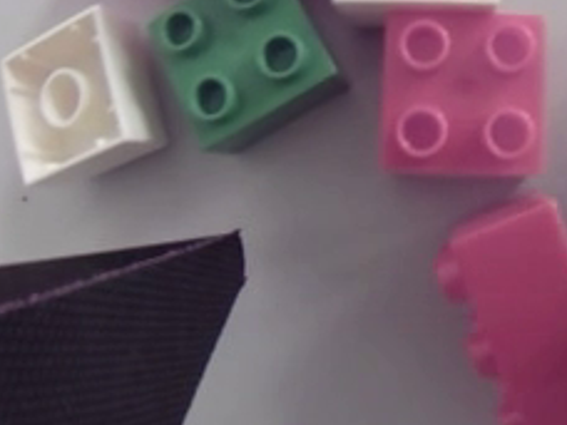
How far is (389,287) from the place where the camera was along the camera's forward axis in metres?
0.12

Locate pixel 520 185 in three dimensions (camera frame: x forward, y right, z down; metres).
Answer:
(0.115, 0.051, -0.005)

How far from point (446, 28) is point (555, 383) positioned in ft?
0.22

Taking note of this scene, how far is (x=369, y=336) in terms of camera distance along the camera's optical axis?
0.13m

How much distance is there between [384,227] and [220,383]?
57 mm

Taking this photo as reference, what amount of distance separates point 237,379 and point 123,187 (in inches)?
2.14

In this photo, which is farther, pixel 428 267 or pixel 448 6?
pixel 428 267

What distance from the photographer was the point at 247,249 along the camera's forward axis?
132 mm

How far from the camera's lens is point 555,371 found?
0.286 ft

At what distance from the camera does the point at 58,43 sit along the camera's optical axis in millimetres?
119

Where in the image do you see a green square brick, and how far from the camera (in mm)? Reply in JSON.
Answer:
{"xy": [242, 53], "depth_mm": 109}

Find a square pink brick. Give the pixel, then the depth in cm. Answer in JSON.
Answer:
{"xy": [463, 90], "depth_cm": 9.8}

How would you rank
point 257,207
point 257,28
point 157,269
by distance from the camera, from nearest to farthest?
point 157,269
point 257,28
point 257,207

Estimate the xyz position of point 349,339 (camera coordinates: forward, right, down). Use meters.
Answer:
(0.128, 0.014, 0.029)

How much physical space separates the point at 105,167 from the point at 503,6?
101mm

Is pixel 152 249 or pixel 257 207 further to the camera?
pixel 257 207

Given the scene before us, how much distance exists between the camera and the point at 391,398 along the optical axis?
126 millimetres

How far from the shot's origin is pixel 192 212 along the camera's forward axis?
0.14 meters

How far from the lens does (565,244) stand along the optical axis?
0.09 meters
